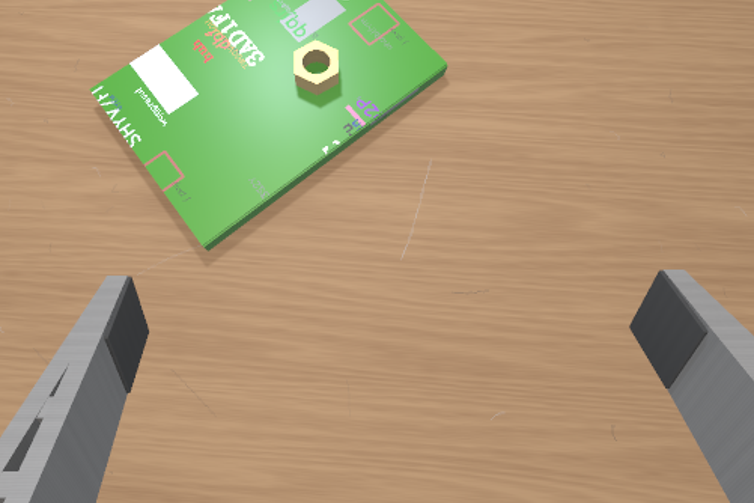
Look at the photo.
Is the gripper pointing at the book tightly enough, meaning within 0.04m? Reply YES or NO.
NO.
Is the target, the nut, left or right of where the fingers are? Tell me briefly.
The nut? left.
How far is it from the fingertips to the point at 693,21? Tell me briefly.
roughly 0.343m
